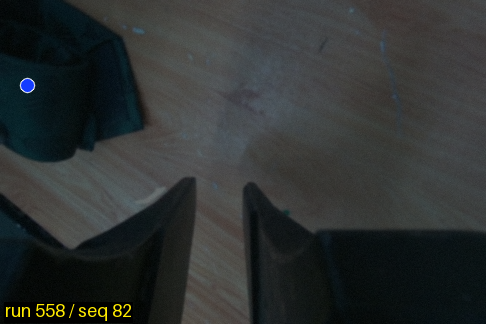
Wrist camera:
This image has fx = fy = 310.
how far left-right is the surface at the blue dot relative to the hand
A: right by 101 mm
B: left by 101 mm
B

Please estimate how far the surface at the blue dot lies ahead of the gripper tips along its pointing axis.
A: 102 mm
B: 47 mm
B

